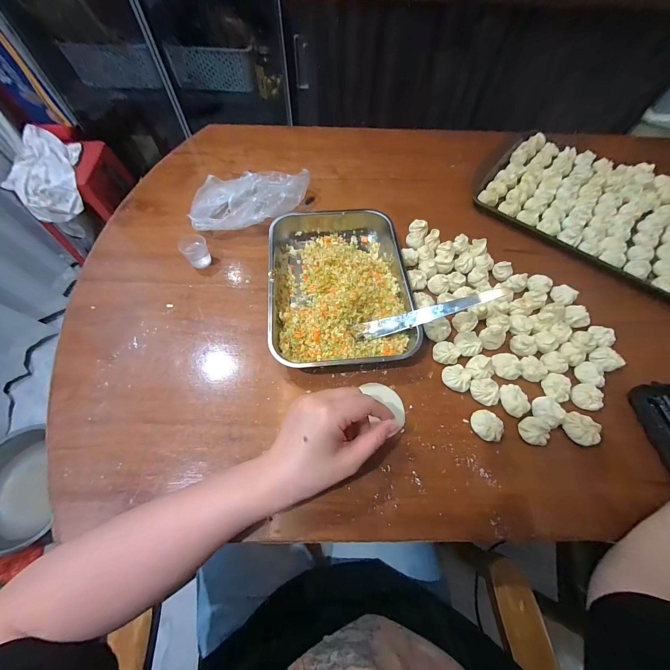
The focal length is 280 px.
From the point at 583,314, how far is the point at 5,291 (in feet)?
6.238

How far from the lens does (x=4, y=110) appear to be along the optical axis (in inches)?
43.41

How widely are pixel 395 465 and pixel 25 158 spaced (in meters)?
1.620

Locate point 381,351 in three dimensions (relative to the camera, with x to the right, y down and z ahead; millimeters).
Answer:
(57, 20, 348)

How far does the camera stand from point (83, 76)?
1.198 metres

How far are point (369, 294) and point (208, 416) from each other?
252 millimetres

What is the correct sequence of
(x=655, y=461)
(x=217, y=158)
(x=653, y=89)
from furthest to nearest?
(x=653, y=89), (x=217, y=158), (x=655, y=461)

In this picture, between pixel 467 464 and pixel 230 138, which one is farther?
pixel 230 138

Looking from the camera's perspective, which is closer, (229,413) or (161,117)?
(229,413)

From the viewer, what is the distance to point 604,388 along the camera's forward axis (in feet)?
1.123

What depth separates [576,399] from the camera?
13.62 inches

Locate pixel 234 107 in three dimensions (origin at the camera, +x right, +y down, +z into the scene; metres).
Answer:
(-0.431, -0.973, 1.213)

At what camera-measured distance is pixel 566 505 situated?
0.997 feet

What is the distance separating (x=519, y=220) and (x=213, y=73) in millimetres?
1315

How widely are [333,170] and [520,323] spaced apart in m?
0.446

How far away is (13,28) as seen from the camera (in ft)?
3.260

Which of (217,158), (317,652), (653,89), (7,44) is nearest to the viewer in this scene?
(317,652)

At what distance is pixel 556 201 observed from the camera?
19.69 inches

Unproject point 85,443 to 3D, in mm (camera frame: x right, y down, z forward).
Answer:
(-278, 121, 316)

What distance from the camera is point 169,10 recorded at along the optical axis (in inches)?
37.95

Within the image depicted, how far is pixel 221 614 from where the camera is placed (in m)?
0.426

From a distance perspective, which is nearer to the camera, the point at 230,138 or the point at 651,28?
the point at 230,138

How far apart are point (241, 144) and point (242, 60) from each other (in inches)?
33.01
